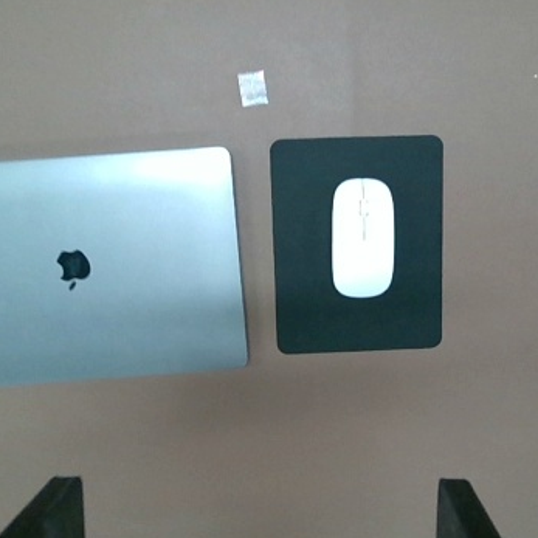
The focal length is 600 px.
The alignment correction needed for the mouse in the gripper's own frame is 3 inches right and 3 inches up.
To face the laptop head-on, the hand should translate 8 inches left and 1 inch up.
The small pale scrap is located 18 inches from the end effector's fingertips.
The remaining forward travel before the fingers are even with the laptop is 16 inches.
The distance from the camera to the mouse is 22 inches.
